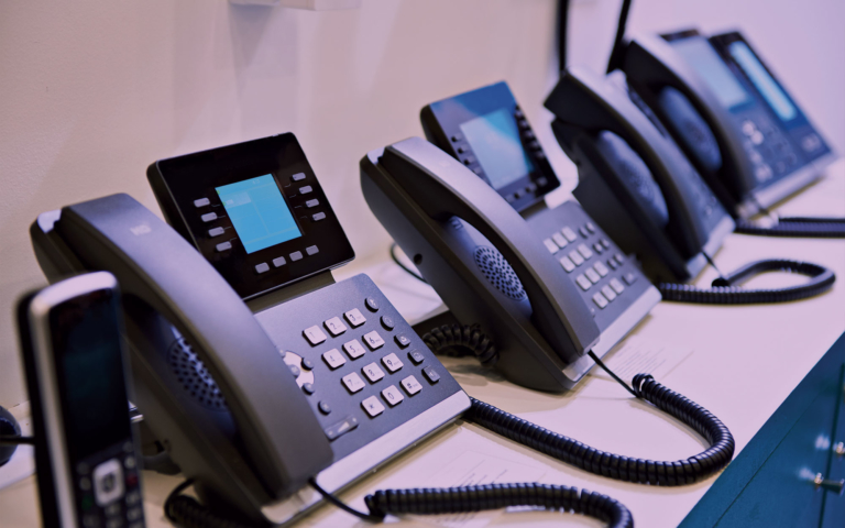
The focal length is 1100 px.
The real width of the desk phone near (240, 358) is roughly 8in.
A grasp on the phone display screen near (89, 372) requires a jaw opening of about 1in.
Physically, the black phone handset near (207, 340) is about 7in in length.
